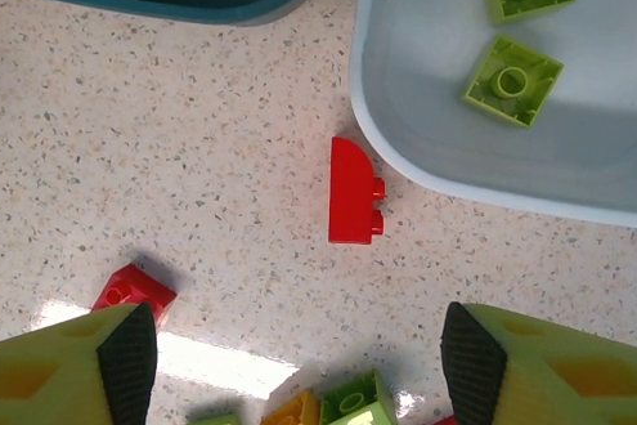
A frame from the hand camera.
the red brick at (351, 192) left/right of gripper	Right
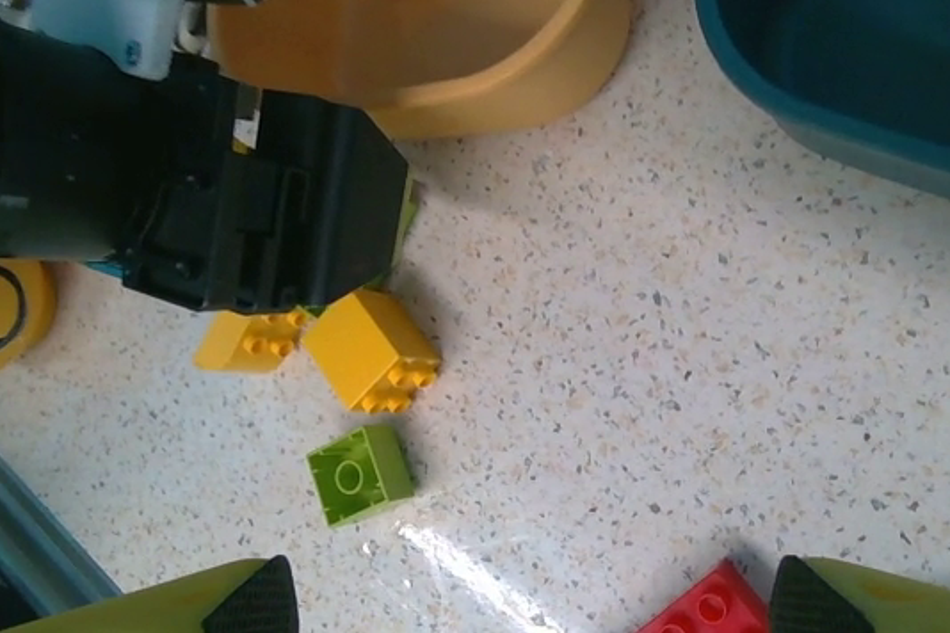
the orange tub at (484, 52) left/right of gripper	Left
